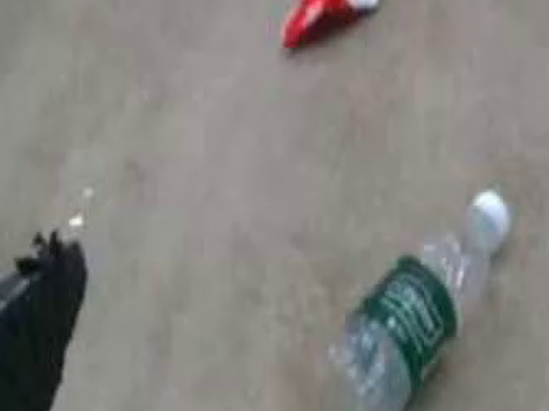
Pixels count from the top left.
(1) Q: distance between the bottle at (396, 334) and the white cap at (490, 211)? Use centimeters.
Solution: 13 cm.
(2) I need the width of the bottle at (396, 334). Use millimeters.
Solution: 58 mm.
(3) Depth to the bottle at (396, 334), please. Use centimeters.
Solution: 53 cm.
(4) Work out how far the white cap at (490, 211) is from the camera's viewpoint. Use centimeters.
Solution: 61 cm.
